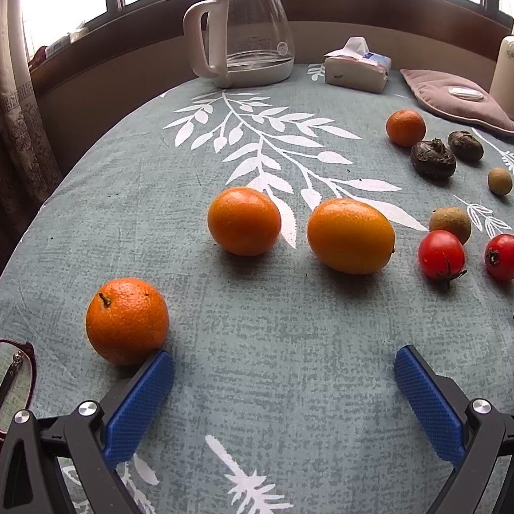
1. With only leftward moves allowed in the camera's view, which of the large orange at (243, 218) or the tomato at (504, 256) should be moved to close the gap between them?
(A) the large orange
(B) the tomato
(B) the tomato
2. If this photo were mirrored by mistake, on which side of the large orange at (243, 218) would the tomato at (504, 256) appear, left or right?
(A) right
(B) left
(B) left
